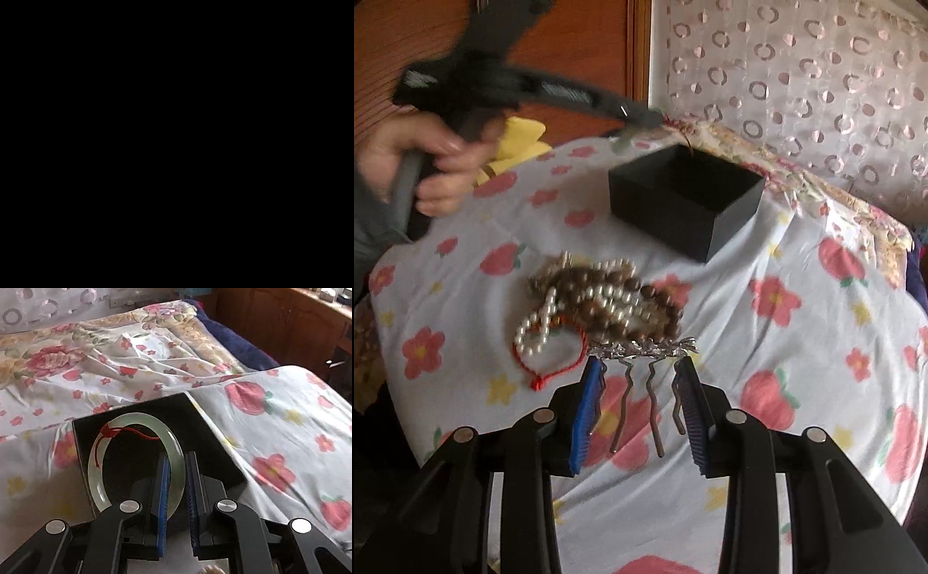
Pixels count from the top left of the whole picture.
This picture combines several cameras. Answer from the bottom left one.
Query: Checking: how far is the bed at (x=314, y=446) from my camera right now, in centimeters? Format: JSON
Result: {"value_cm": 30.1}
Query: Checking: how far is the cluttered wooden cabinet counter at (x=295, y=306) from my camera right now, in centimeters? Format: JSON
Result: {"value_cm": 119.0}
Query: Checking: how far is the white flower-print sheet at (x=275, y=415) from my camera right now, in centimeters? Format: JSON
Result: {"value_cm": 33.9}
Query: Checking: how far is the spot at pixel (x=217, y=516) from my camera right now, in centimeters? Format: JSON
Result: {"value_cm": 8.0}
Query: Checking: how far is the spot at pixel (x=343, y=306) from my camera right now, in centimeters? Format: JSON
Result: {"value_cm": 106.2}
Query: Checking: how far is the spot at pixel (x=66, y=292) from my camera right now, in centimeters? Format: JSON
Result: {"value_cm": 150.9}
